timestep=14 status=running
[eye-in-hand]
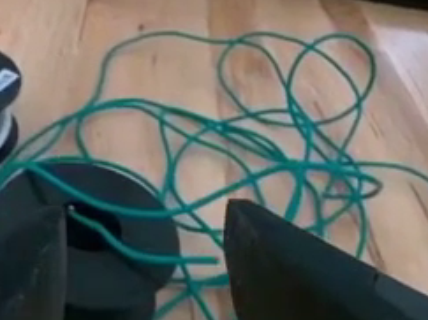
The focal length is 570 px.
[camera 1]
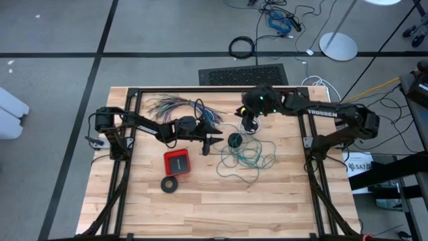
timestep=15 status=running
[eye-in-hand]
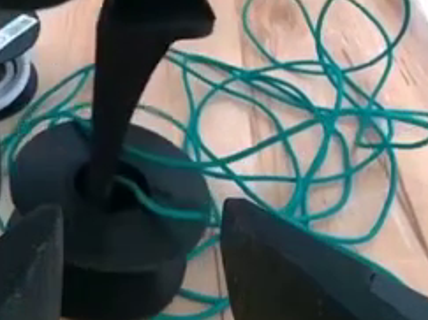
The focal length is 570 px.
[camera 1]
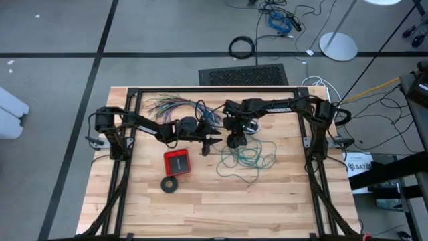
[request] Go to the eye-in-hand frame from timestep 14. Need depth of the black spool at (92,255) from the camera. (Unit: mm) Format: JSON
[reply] {"answer_mm": 187}
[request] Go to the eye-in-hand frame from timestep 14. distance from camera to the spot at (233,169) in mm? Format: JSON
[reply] {"answer_mm": 302}
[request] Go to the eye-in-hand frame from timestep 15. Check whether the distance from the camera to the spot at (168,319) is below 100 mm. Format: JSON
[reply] {"answer": false}
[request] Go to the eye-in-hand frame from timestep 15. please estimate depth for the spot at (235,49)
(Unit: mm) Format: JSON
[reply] {"answer_mm": 335}
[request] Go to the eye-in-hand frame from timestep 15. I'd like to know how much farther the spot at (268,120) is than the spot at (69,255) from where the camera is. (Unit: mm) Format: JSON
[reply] {"answer_mm": 126}
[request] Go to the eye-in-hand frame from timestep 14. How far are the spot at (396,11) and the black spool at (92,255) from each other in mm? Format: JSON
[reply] {"answer_mm": 411}
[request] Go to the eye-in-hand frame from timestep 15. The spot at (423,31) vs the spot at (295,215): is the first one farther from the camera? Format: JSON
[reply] {"answer": true}
